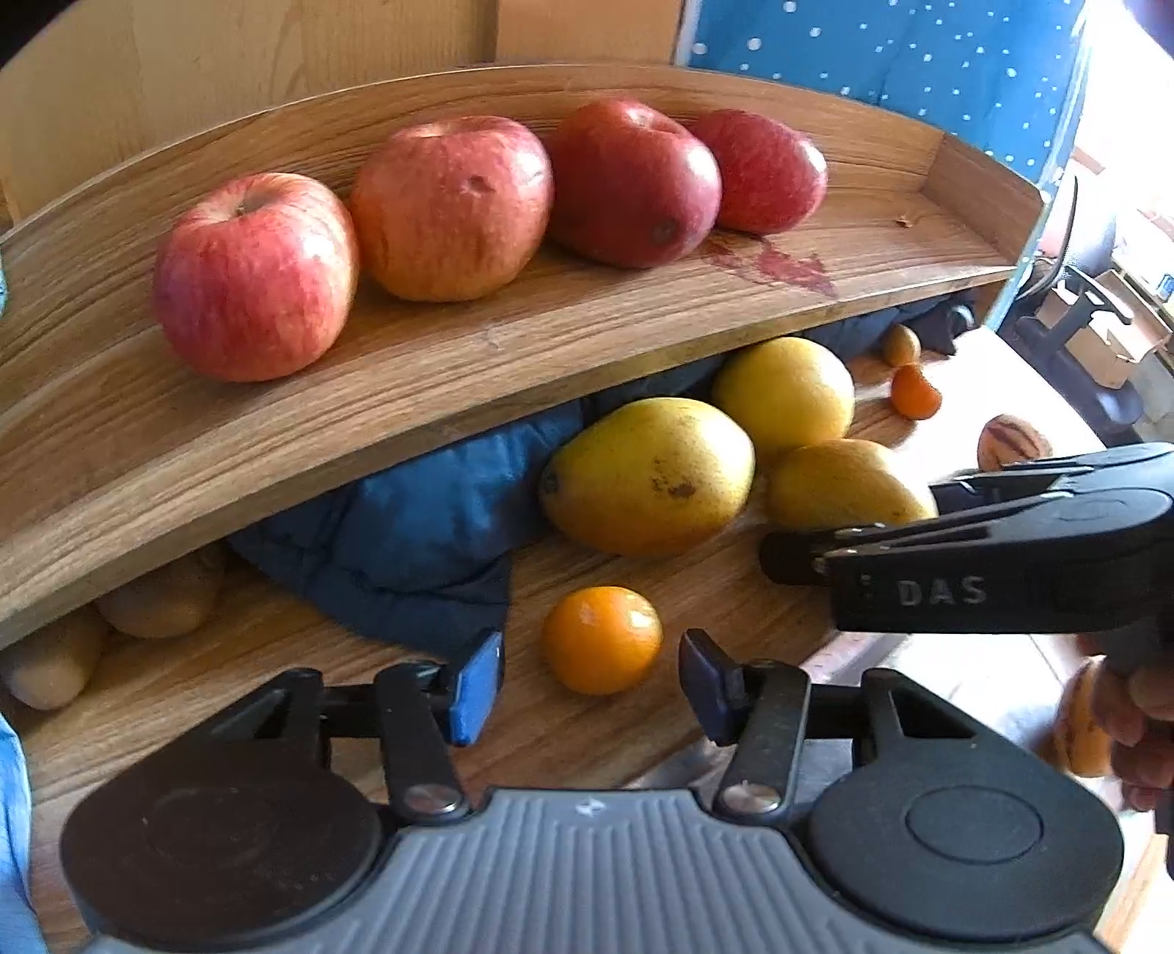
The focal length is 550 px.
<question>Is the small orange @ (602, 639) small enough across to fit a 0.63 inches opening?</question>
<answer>No</answer>
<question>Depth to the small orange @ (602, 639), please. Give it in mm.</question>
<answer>About 148 millimetres</answer>
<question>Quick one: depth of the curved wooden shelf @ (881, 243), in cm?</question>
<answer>About 25.1 centimetres</answer>
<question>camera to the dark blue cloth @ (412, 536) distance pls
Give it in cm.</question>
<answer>About 15.1 centimetres</answer>
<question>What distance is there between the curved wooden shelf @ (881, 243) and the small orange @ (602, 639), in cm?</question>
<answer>About 26.6 centimetres</answer>
